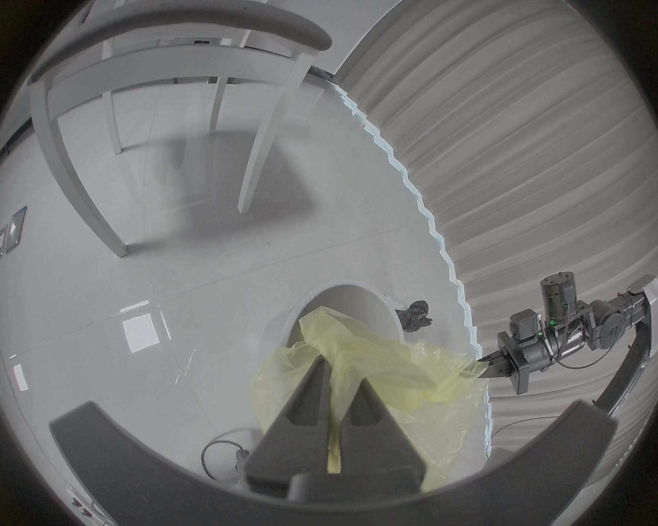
(1) Of pixel [209, 137] and pixel [370, 216], which is a longer way from the camera?
Solution: When pixel [209, 137] and pixel [370, 216] are compared by camera distance, the farther is pixel [370, 216].
(2) Camera-to-pixel [334, 296] range in millimetres?
Solution: Pixel [334, 296] is at a depth of 268 millimetres.
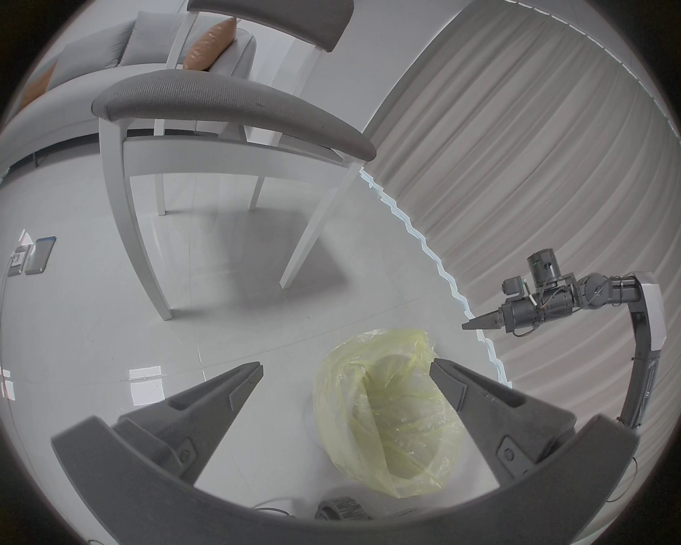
(3) Of pixel [289, 388] and pixel [503, 275], which is a longer way from the camera?
Solution: When pixel [289, 388] and pixel [503, 275] are compared by camera distance, the farther is pixel [503, 275].
(4) Camera-to-pixel [418, 183] range in millimetres?
Solution: Pixel [418, 183] is at a depth of 1380 millimetres.
